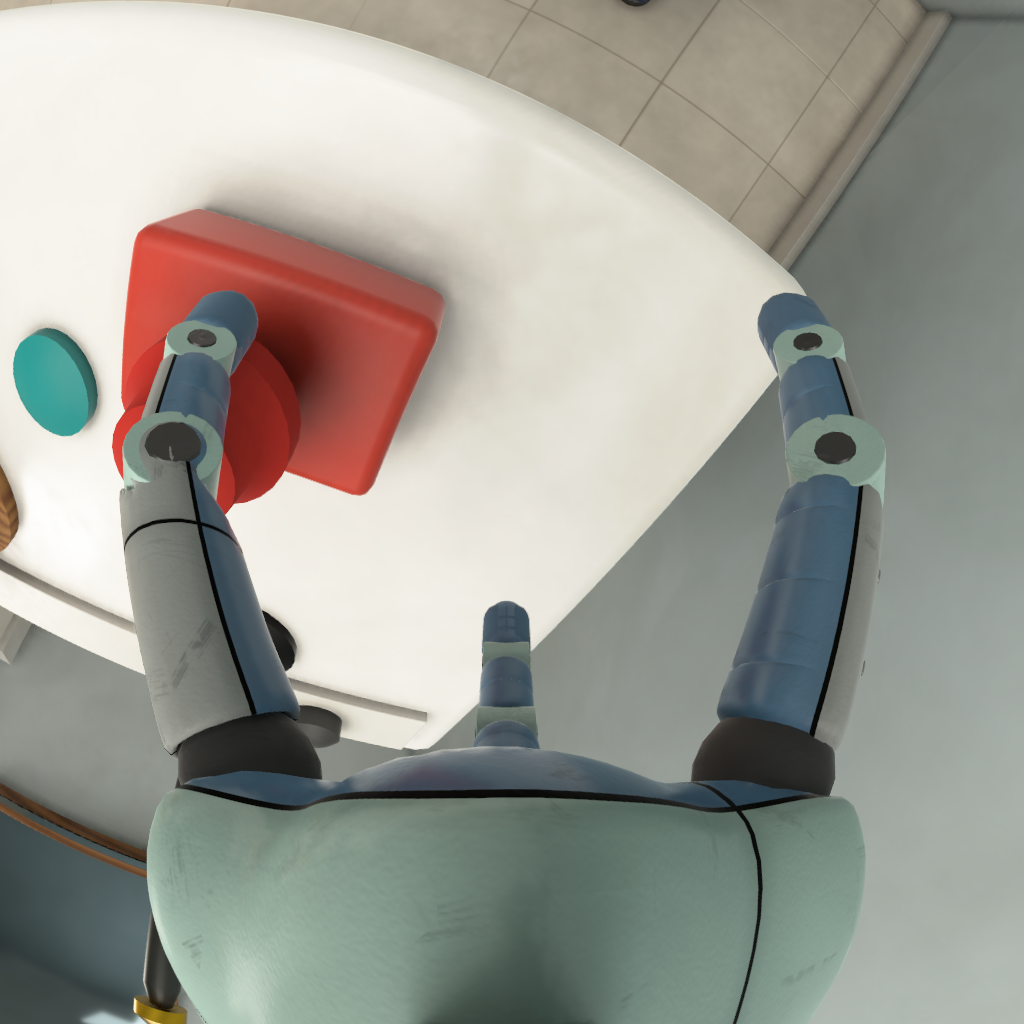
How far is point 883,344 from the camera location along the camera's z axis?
2.023 feet

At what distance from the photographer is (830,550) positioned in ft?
0.185

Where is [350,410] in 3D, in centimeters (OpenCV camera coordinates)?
(-6.2, -3.9, 17.8)

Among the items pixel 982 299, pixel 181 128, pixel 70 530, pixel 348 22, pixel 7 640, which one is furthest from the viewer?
pixel 7 640

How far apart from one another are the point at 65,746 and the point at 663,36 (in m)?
2.990

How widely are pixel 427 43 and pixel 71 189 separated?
88.6 cm

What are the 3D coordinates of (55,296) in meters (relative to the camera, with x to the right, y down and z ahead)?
(-0.250, -0.118, 0.164)

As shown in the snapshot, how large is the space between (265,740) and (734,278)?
24.0 cm

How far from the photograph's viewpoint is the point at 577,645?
1.215m

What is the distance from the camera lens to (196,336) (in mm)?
83

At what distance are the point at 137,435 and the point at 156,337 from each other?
0.428 ft

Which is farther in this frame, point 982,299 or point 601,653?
point 601,653

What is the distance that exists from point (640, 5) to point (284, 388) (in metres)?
1.078

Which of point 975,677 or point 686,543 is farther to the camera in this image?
point 686,543

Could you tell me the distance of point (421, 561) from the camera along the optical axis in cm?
30.8

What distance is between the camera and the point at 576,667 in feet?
3.880

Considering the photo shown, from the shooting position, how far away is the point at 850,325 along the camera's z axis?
691mm

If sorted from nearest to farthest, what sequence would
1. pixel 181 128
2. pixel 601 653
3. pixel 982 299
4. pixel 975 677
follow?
pixel 181 128 < pixel 975 677 < pixel 982 299 < pixel 601 653

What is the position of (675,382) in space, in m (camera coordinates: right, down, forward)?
(0.082, -0.065, 0.231)

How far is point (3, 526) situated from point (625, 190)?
0.498 metres

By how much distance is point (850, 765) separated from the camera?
1.569 ft

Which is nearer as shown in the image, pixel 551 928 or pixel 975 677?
pixel 551 928

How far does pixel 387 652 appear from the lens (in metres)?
0.378
